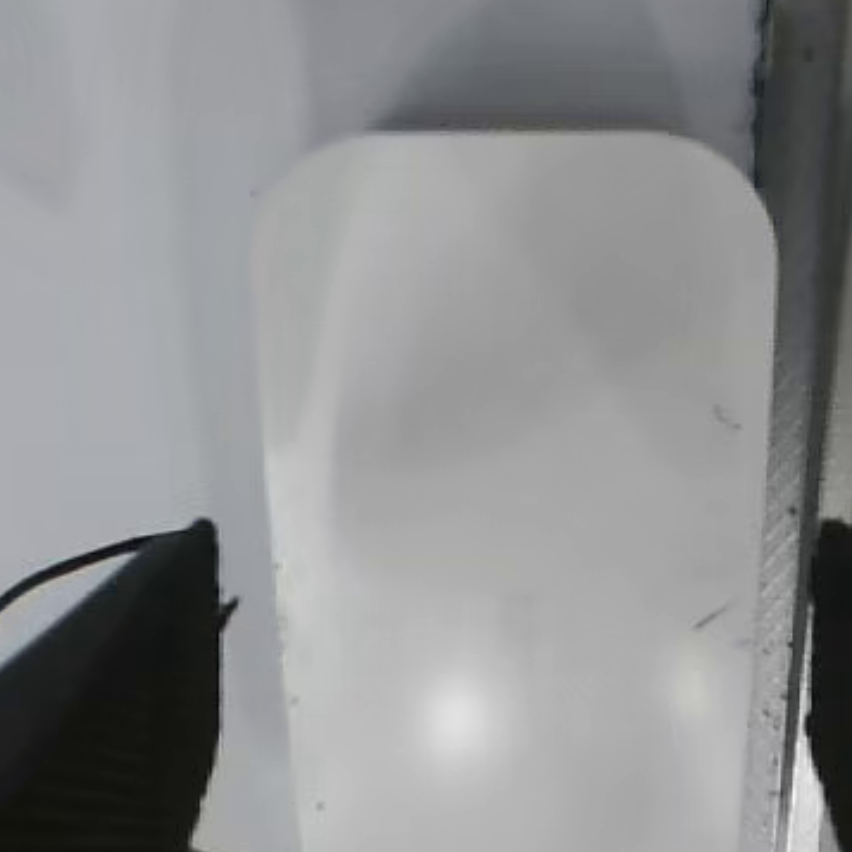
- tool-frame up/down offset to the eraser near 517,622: Down by 0.8 inches
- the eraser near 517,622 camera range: 5.9 inches
